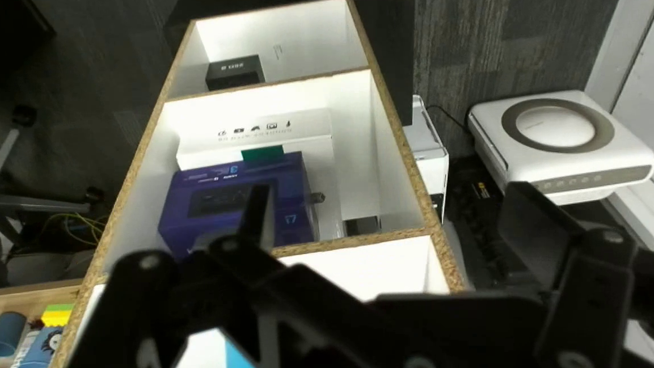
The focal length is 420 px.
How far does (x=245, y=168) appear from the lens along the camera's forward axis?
53.1 cm

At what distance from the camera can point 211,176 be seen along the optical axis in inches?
20.81

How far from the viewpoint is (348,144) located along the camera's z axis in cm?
61.8

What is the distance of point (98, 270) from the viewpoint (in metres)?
0.351

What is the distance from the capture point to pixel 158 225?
0.472m

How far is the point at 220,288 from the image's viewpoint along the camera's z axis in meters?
0.102

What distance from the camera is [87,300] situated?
1.060ft
